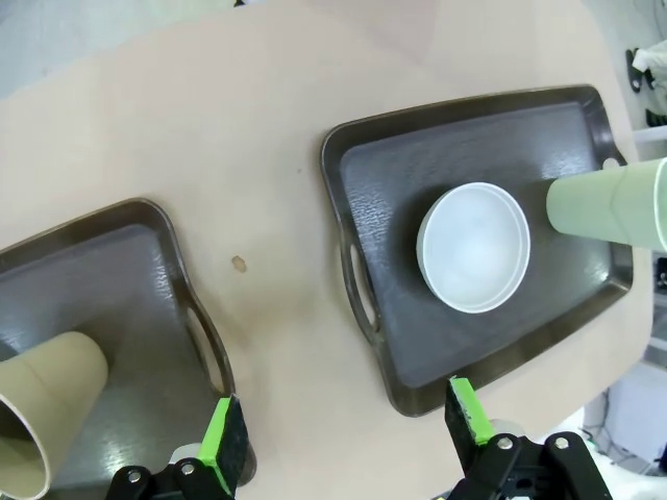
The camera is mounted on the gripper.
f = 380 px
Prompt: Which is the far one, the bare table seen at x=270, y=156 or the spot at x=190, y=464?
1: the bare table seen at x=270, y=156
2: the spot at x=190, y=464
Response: 1

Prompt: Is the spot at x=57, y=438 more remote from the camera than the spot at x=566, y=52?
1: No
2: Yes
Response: 1

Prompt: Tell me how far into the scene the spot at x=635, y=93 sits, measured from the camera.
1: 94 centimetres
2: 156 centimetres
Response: 2

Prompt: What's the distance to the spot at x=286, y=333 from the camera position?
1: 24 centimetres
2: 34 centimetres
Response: 2

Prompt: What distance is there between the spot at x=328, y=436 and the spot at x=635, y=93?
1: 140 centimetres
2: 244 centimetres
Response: 2

